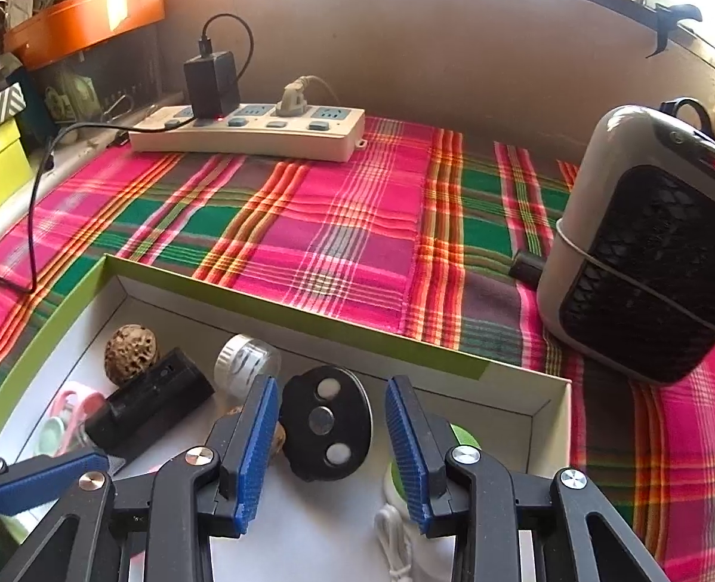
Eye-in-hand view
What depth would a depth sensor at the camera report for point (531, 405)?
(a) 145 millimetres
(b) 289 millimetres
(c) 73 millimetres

a

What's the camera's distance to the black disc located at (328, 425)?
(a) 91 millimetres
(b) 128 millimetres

b

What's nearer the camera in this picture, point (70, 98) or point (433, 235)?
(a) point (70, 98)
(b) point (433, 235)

b

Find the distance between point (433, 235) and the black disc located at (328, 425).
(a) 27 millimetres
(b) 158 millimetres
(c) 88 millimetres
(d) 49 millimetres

b

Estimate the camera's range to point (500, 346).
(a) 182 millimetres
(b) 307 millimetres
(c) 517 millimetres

a

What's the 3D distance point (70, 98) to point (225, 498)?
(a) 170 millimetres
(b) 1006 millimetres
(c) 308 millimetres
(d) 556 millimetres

d

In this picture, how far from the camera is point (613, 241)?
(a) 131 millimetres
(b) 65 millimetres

a

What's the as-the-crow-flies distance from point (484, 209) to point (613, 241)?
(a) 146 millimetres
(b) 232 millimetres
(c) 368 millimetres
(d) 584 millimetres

a

